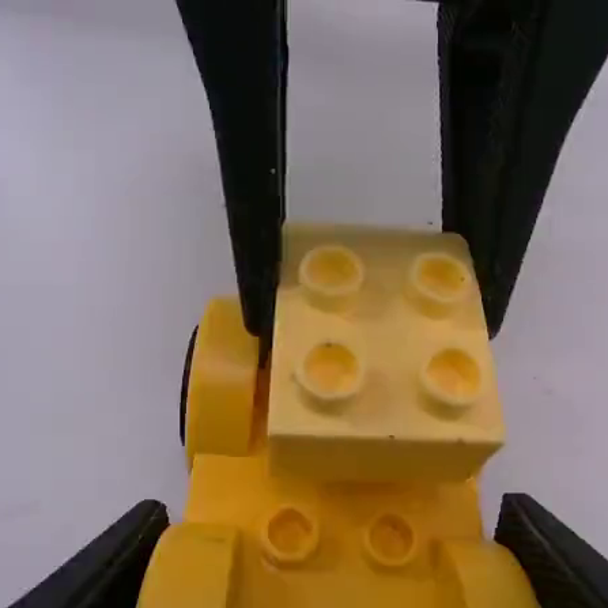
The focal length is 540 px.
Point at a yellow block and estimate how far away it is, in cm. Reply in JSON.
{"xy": [384, 395], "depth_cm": 7.4}
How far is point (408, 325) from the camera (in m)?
0.081
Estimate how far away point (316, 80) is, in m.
0.229
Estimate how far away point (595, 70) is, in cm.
7.2
